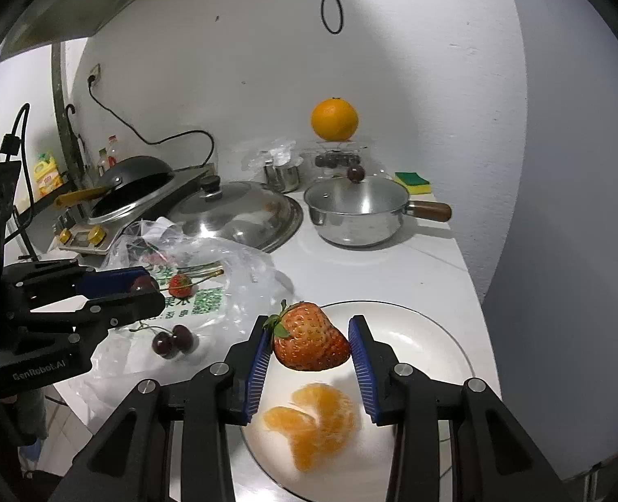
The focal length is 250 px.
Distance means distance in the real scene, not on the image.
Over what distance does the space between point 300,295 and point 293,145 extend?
0.38 m

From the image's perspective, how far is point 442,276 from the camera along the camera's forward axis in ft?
0.99

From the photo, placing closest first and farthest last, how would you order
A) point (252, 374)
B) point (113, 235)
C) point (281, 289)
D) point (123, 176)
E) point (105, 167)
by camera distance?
1. point (252, 374)
2. point (281, 289)
3. point (113, 235)
4. point (123, 176)
5. point (105, 167)

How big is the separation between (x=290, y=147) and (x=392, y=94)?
0.28 m

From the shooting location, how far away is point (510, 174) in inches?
19.60

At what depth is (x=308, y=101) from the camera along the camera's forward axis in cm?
55.5

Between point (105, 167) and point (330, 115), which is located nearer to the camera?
point (330, 115)

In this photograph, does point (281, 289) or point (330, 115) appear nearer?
point (281, 289)

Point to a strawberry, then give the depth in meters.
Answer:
(309,341), 0.102 meters

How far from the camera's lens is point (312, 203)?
38.6 cm

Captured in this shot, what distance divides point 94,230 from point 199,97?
0.49 metres

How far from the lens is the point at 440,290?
0.28 m

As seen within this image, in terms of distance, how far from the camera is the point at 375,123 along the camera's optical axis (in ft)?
1.79

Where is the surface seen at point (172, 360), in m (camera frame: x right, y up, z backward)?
(-0.154, -0.122, -0.231)

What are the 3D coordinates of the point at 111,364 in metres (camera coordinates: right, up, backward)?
(-0.251, -0.142, -0.219)

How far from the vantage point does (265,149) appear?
1.806ft

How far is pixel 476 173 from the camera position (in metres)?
0.54

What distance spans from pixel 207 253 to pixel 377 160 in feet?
1.60
